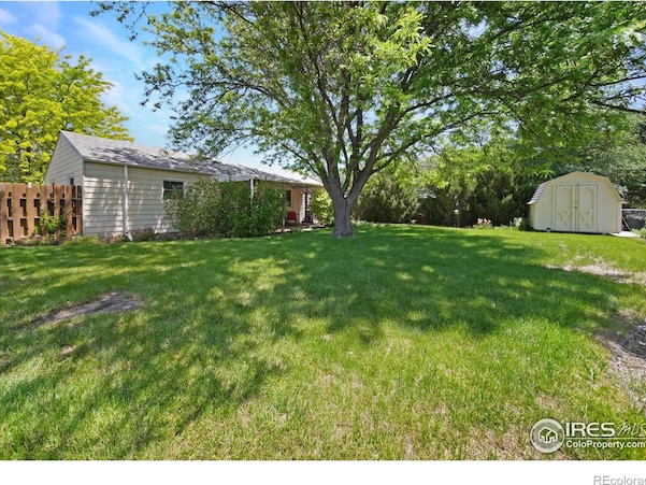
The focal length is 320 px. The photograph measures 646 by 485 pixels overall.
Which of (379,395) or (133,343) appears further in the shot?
(133,343)

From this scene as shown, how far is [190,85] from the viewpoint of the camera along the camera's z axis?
998cm

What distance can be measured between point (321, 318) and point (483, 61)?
765cm

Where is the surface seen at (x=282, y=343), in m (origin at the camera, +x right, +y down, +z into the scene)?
(-0.34, 0.83, 2.58)

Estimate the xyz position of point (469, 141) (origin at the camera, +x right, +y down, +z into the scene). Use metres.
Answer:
(5.17, -3.57, 11.22)

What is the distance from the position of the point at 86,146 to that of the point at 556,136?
571 inches

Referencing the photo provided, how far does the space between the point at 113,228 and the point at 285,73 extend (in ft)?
26.4

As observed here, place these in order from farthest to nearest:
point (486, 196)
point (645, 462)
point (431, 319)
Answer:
point (486, 196), point (431, 319), point (645, 462)

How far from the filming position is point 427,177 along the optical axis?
1330 centimetres

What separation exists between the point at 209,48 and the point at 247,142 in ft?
9.85

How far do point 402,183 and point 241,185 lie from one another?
6.99 m

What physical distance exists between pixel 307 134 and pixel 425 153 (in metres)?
5.90

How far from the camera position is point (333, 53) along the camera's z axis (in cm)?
754

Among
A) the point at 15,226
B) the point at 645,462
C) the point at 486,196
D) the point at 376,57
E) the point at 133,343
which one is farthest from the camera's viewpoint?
the point at 486,196

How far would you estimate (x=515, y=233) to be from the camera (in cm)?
1183

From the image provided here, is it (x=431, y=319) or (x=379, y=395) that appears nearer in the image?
(x=379, y=395)

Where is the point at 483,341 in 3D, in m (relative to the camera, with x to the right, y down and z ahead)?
(1.33, 0.82, 2.64)

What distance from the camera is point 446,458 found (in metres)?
1.52

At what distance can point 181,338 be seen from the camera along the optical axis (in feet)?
8.66

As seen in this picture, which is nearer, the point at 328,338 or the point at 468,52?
the point at 328,338

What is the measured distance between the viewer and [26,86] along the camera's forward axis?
57.5 ft

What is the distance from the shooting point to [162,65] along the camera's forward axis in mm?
9562

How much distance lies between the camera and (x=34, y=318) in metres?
3.04
